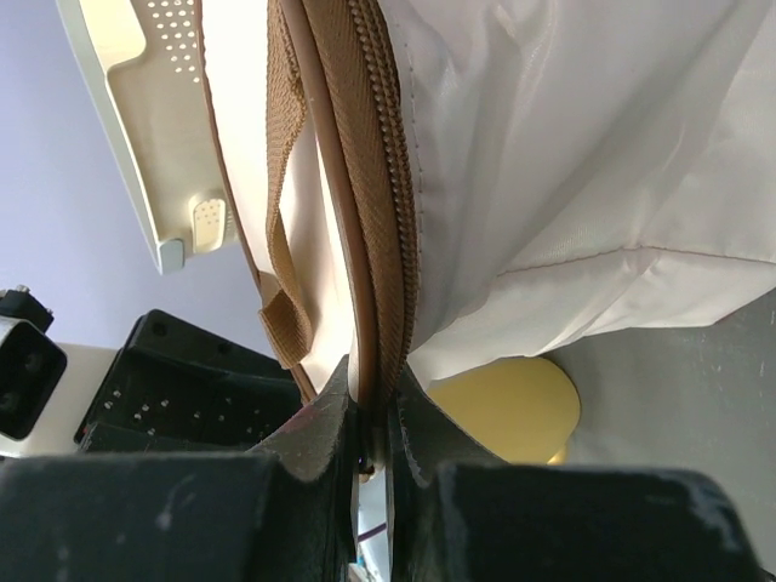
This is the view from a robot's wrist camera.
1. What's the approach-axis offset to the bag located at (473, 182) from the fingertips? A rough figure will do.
1 centimetre.
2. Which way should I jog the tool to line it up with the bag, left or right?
Right.
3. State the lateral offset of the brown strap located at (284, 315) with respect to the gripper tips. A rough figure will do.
Left 4 centimetres.
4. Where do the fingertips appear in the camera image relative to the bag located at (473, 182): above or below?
The fingertips appear below the bag located at (473, 182) in the camera image.
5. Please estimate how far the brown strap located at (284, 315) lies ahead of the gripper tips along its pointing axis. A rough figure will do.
4 centimetres.
